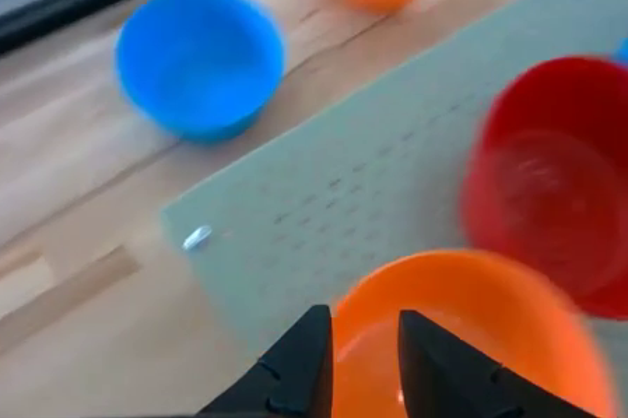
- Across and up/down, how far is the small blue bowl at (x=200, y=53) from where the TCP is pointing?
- Left by 12.0 centimetres and up by 8.0 centimetres
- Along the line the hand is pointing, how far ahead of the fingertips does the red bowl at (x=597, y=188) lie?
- 13.7 centimetres
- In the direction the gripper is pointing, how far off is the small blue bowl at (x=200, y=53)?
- 31.5 centimetres
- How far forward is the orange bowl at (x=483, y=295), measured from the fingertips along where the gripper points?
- 6.7 centimetres
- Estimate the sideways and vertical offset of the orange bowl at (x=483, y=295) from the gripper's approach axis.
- Right by 5.1 centimetres and down by 2.4 centimetres
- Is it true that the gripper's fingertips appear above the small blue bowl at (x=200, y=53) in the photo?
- No
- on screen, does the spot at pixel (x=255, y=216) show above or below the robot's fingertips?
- Above
